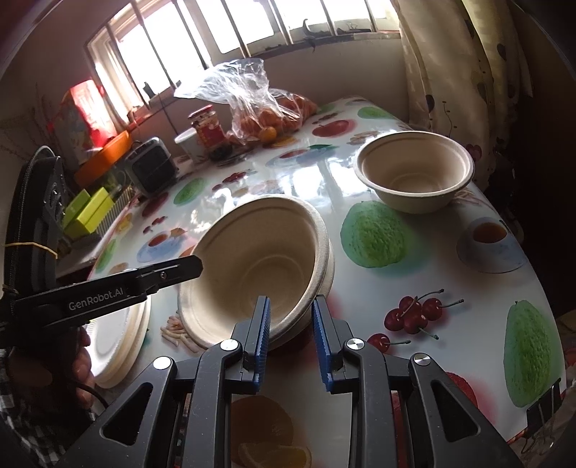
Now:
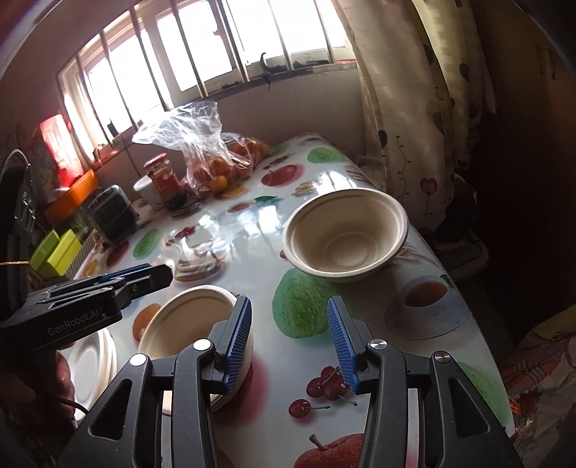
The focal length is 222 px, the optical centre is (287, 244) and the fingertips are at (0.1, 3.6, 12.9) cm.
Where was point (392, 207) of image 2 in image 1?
[455, 149]
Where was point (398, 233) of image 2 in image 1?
[463, 170]
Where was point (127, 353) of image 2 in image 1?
[164, 303]
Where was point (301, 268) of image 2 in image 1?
[379, 189]
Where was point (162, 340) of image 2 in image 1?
[207, 276]
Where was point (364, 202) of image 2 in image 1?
[427, 144]
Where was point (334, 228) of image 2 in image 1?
[398, 167]
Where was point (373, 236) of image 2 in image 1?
[436, 177]
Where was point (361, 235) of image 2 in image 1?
[425, 176]
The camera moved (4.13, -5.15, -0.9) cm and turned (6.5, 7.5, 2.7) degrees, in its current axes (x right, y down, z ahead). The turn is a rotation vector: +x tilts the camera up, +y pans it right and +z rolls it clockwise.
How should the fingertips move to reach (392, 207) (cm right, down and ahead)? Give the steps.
In image 1: (455, 149)
Lens distortion: too large to triangulate
Depth ≈ 21.6 cm
Right of the camera ≈ 11.2 cm
Down from the camera ≈ -4.0 cm
Offset = (right, down, depth) − fingertips = (11.2, -4.0, 21.6) − (0.1, 3.6, 12.9) = (11.1, -7.6, 8.7) cm
Between the fingers? no
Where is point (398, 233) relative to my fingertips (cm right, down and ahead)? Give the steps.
In image 1: (463, 170)
Lens distortion: too large to triangulate
Depth ≈ 19.4 cm
Right of the camera ≈ 10.6 cm
Down from the camera ≈ -1.1 cm
Offset = (right, down, depth) − fingertips = (10.6, -1.1, 19.4) − (0.1, 3.6, 12.9) = (10.5, -4.7, 6.5) cm
Between the fingers? no
